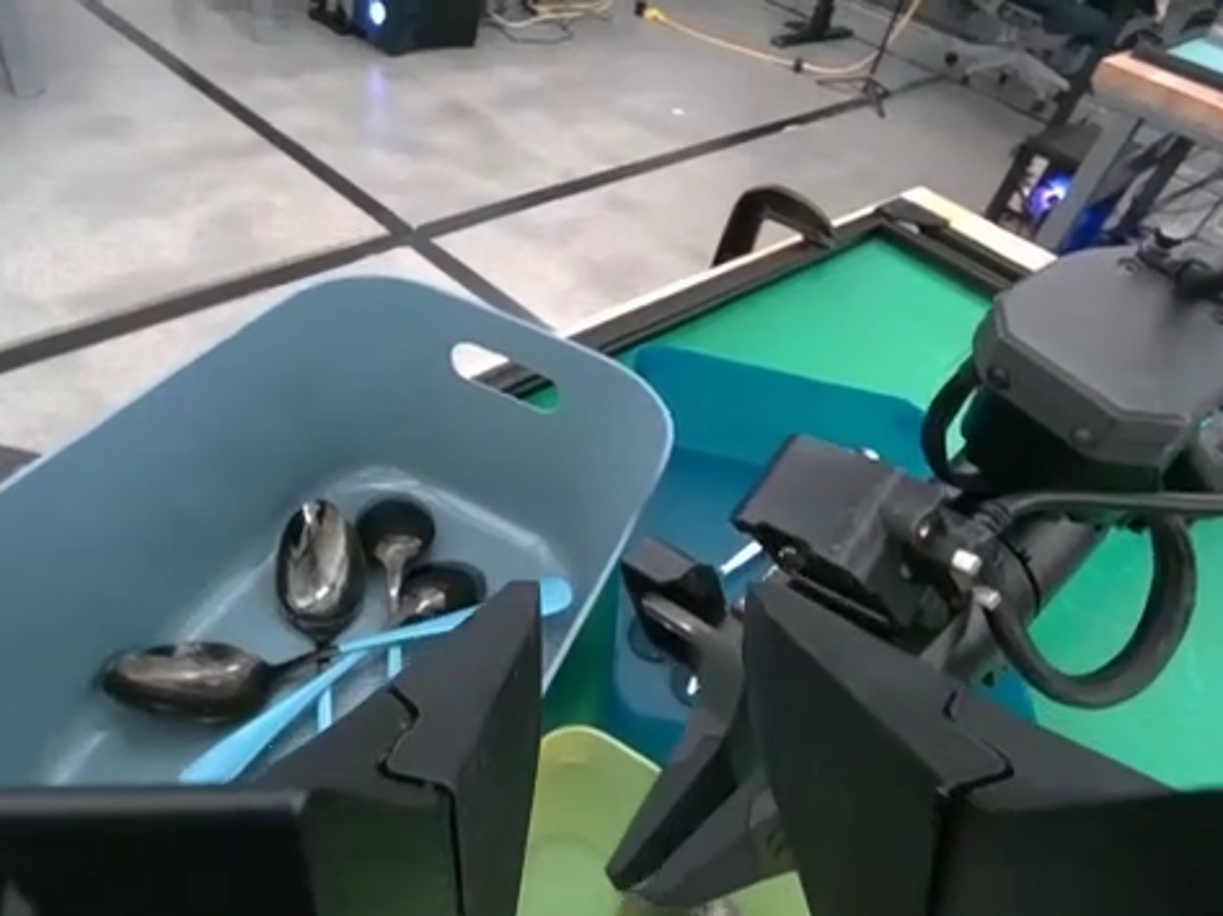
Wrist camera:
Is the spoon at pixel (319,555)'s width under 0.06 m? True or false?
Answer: True
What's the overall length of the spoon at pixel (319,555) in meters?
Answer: I'd guess 0.068 m.
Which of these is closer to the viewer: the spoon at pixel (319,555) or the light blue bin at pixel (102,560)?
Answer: That would be the light blue bin.
